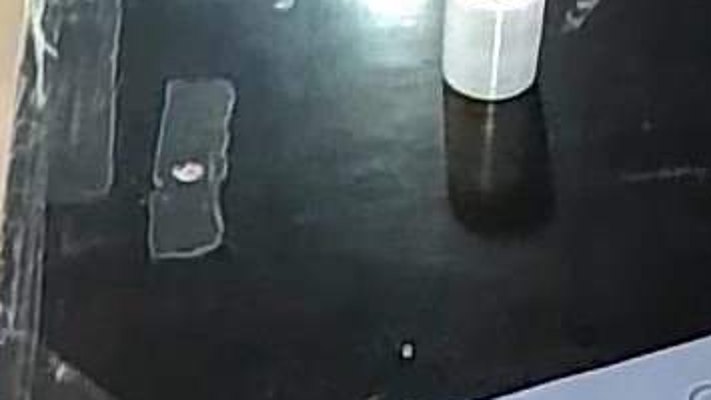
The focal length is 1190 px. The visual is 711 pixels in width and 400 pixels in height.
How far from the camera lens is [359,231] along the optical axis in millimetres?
585

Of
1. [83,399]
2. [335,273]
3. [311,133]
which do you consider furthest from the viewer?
[311,133]

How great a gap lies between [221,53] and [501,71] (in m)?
0.160

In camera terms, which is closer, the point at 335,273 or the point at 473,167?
the point at 335,273

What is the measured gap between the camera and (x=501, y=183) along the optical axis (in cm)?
62.3

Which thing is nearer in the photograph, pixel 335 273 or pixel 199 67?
pixel 335 273

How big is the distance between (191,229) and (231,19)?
0.519ft

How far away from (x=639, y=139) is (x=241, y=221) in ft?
0.681

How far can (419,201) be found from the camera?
1.945 feet

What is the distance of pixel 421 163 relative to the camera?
23.87 inches

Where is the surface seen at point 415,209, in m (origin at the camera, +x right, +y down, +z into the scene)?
(0.030, 0.004, 0.591)

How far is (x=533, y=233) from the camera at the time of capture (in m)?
0.575

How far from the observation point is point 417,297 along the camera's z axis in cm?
55.3

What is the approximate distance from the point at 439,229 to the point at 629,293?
9.8 cm

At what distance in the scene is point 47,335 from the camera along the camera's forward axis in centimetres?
54.1

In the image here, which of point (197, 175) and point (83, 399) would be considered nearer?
point (83, 399)

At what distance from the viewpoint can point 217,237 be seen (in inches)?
23.03

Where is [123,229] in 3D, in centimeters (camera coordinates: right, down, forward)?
(-11.3, 1.4, 58.7)

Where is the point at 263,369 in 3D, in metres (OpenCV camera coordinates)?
(-0.040, 0.074, 0.526)

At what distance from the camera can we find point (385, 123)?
0.622 meters

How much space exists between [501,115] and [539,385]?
0.178 meters

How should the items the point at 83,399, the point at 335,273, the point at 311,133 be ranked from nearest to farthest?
1. the point at 83,399
2. the point at 335,273
3. the point at 311,133

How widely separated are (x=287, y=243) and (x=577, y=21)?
22.5 cm
